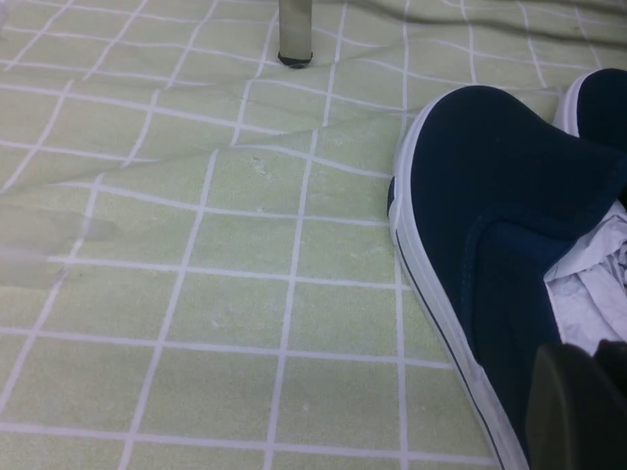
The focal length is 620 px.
What's the depth of the spot at pixel (202, 317) in this frame?
The camera is 26.3 centimeters from the spot at pixel (202, 317).

how far between the spot at pixel (435, 156) and the spot at pixel (183, 35)
21.9 centimeters or so.

Say which is nearer to the lens: the spot at pixel (228, 179) or the spot at pixel (615, 47).
I'd say the spot at pixel (228, 179).

Measured from the camera, is the spot at pixel (607, 100) farther than the spot at pixel (172, 452)? Return a boolean.
True

Depth-wise, which is further back, the spot at pixel (435, 156) or the spot at pixel (183, 35)?
The spot at pixel (183, 35) is further away.

Give an estimate of the distance between the spot at pixel (202, 317) and the spot at pixel (228, 179).
It's about 8.2 centimeters.

